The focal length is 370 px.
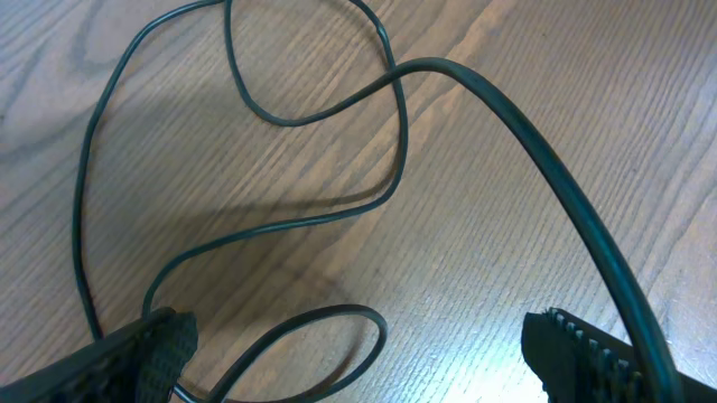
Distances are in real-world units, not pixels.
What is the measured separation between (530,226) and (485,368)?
0.303ft

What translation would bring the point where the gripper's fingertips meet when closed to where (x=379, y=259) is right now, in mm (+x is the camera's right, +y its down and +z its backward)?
(12, 2, -134)

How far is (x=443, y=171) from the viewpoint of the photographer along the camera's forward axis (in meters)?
0.24

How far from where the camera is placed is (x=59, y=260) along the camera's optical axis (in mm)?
230

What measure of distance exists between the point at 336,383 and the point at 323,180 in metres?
0.12

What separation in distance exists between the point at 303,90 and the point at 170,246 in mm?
139

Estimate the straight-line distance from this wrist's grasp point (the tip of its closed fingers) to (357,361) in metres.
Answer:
0.13

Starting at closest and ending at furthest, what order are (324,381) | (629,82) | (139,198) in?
(324,381), (139,198), (629,82)

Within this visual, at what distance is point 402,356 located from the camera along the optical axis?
0.702 ft

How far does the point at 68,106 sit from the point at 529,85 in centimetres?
33.2

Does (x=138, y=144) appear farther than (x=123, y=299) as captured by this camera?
Yes

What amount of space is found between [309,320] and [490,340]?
0.356ft

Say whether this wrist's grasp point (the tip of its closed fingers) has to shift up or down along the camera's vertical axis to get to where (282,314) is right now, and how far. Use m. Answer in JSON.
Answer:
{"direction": "down", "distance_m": 0.035}

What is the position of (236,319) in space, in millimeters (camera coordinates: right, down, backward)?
(-75, 72, -220)

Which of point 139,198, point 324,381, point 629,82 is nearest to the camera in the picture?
point 324,381

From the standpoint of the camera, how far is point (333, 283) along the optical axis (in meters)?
0.23

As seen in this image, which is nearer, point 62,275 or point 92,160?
point 62,275

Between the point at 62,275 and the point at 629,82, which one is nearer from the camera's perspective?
the point at 62,275

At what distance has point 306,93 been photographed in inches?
10.27

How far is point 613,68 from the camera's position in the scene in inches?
10.45

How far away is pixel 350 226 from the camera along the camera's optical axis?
0.770 ft

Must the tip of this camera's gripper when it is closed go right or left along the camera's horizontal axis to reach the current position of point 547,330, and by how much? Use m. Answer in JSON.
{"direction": "right", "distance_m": 0.046}

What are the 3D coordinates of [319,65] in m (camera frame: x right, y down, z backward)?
(-0.030, -0.100, -0.267)

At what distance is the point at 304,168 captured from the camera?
24.6 cm

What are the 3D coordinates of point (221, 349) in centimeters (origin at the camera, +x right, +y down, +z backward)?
(-8.3, 8.8, -21.5)

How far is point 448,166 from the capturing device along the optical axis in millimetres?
246

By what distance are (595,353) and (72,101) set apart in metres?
0.33
